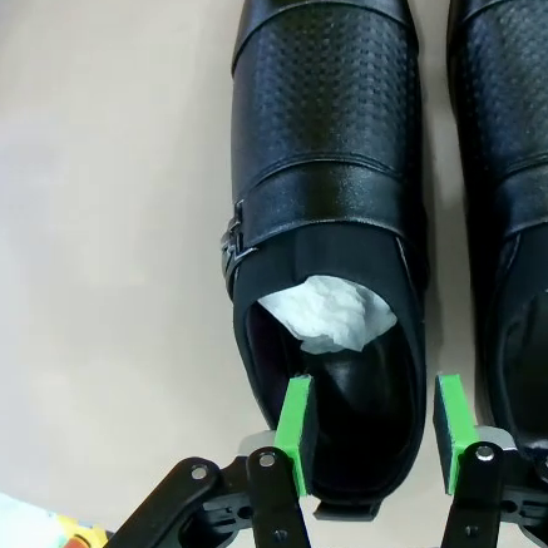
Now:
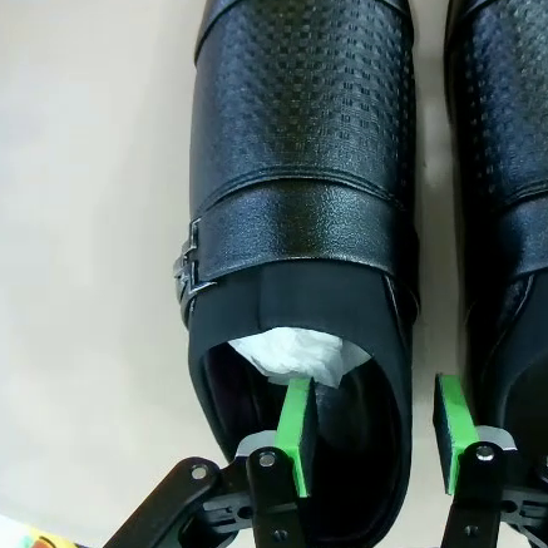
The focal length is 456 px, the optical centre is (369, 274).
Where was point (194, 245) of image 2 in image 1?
[239, 220]
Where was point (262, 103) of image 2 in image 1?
[292, 103]
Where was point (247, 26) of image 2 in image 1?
[277, 42]
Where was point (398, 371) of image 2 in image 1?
[409, 319]
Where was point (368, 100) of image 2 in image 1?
[379, 99]
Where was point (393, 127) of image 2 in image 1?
[400, 120]
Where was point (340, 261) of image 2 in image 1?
[359, 223]
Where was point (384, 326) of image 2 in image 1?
[396, 278]
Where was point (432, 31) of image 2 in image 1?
[434, 42]
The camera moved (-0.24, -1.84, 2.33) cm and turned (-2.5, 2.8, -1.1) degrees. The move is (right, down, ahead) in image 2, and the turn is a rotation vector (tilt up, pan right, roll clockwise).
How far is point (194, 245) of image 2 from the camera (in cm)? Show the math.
Same point in image 1: (239, 220)
Lens distortion: too large to triangulate
Estimated depth ≈ 12.5 cm
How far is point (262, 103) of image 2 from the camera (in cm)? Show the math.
Same point in image 1: (292, 103)
Lens distortion: too large to triangulate
Estimated depth ≈ 12.6 cm
